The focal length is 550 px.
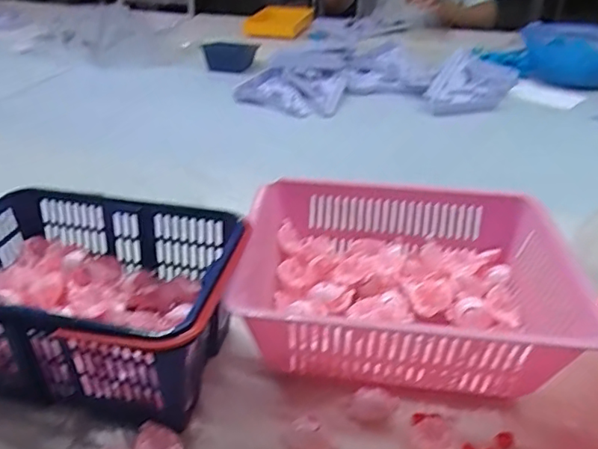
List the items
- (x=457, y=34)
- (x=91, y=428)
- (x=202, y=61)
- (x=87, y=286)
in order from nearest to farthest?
1. (x=91, y=428)
2. (x=87, y=286)
3. (x=202, y=61)
4. (x=457, y=34)

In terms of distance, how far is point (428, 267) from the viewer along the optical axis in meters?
0.55

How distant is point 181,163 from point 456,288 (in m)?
1.20

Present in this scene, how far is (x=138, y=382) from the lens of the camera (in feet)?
1.24

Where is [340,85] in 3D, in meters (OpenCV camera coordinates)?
(0.081, -0.272, 1.091)

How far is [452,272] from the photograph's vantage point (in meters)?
0.53

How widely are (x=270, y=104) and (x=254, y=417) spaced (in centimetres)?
75.3

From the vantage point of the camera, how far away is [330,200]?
21.90 inches

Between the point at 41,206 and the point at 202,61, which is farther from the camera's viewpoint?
the point at 202,61

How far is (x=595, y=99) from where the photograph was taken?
106.6 cm

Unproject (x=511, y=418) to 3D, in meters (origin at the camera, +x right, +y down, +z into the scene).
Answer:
(0.162, 0.149, 0.433)

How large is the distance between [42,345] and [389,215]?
1.106 ft

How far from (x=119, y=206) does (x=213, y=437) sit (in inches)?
8.32

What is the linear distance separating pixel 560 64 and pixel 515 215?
69.7 centimetres

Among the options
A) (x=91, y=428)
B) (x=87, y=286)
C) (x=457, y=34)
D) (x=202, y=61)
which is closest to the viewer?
(x=91, y=428)

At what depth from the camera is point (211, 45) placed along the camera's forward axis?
50.65 inches

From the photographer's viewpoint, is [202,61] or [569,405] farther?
[202,61]

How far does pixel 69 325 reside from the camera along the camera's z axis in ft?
1.13

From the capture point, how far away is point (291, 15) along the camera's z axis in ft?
5.34

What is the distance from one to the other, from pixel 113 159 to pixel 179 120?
0.21 metres

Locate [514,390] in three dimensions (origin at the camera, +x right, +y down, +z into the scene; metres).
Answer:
(0.162, 0.125, 0.426)

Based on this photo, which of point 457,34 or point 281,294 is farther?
point 457,34

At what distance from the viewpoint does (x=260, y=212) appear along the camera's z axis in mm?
536
